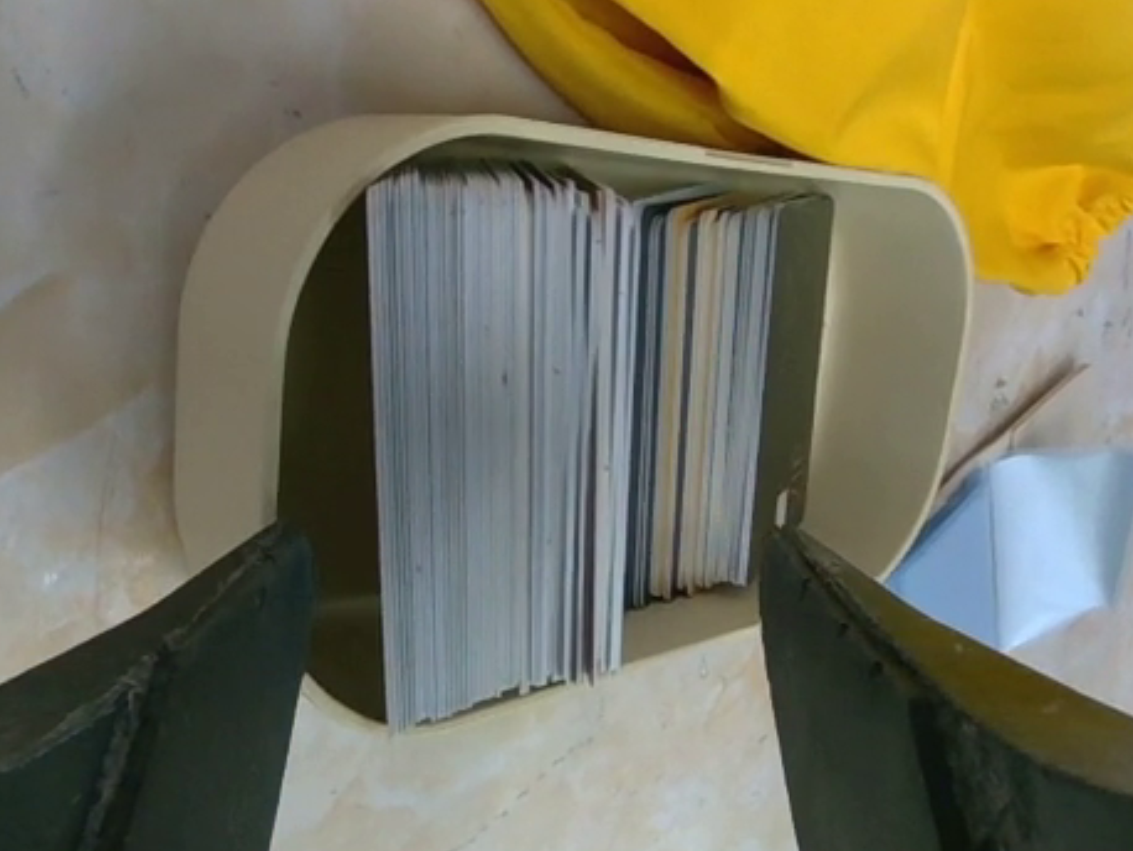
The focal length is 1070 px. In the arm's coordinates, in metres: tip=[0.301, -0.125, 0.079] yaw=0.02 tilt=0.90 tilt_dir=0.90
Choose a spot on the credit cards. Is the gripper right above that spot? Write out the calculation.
Credit cards: pixel (555, 439)
Where the gripper would land: (420, 503)
Error right in the picture ≈ 0.027 m
Error up in the picture ≈ 0.006 m
Picture right, in the arm's axes = (cos(yaw), sin(yaw)) = (cos(0.02), sin(0.02)) = (1.000, 0.020)
Picture up, in the arm's axes = (-sin(yaw), cos(yaw)) = (-0.020, 1.000)
Move = error right · picture right + error up · picture up = 0.027 · (1.000, 0.020) + 0.006 · (-0.020, 1.000) = (0.027, 0.007) m
Goal = tip + move = (0.301, -0.125) + (0.027, 0.007) = (0.328, -0.118) m
Distance to move = √(0.027² + 0.007²) = 0.028 m
Lined up (within 0.02 m)? 0.028 ≥ 0.02, so no
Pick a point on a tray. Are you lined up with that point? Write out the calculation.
Tray: pixel (233, 315)
Where the gripper would land: (420, 503)
Error right in the picture ≈ -0.026 m
Error up in the picture ≈ 0.032 m
Picture right, in the arm's axes = (cos(yaw), sin(yaw)) = (cos(0.02), sin(0.02)) = (1.000, 0.020)
Picture up, in the arm's axes = (-sin(yaw), cos(yaw)) = (-0.020, 1.000)
Move = error right · picture right + error up · picture up = -0.026 · (1.000, 0.020) + 0.032 · (-0.020, 1.000) = (-0.027, 0.031) m
Goal = tip + move = (0.301, -0.125) + (-0.027, 0.031) = (0.274, -0.094) m
Distance to move = √((-0.027)² + 0.031²) = 0.041 m
Lined up (within 0.02 m)? 0.041 ≥ 0.02, so no
